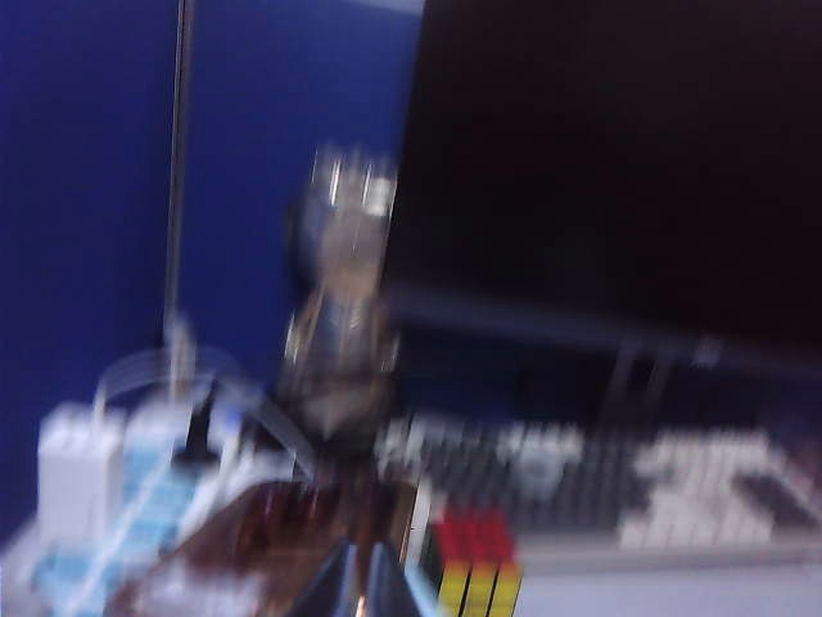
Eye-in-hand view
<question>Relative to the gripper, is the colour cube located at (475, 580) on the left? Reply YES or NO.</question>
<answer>NO.</answer>
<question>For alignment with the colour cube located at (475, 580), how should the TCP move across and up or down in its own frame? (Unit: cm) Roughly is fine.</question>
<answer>Right 4 cm and down 26 cm.</answer>
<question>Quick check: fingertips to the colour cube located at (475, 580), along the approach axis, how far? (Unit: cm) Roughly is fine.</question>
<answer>19 cm.</answer>
